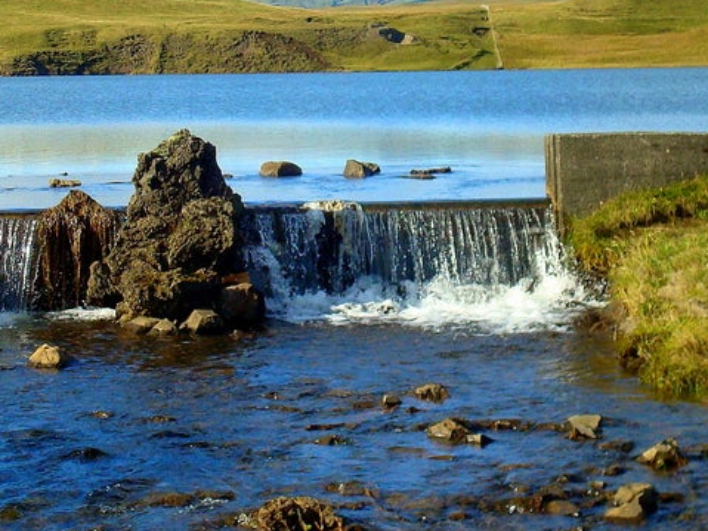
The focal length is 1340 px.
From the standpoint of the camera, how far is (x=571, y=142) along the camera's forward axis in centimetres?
2402

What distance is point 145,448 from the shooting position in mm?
14223

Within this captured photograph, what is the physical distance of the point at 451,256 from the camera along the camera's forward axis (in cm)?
2356

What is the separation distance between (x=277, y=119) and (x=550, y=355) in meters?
43.2

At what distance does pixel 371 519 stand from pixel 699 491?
2968 mm

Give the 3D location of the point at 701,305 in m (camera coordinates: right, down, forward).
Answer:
(4.52, 0.51, 17.78)

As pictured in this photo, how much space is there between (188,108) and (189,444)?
185 feet

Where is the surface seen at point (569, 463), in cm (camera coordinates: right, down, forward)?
(209, 192, 1327)

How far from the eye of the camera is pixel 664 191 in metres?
23.5

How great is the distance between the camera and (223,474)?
13.2m

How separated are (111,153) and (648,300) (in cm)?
2774

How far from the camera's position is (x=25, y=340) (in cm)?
2007

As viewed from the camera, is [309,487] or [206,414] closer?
[309,487]

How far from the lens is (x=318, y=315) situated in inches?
865

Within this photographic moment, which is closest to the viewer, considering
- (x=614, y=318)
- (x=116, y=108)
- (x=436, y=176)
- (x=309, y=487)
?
(x=309, y=487)

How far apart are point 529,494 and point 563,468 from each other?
931 millimetres

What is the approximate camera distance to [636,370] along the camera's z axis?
17.3 metres

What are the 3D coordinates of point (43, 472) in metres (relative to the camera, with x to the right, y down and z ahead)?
(-3.10, 2.07, 13.37)

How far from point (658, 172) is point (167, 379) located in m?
10.6

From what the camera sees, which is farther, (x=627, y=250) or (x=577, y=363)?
(x=627, y=250)

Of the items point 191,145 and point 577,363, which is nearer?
point 577,363

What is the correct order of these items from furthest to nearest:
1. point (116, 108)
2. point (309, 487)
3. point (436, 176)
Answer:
1. point (116, 108)
2. point (436, 176)
3. point (309, 487)

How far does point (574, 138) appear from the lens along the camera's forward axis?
24131 mm
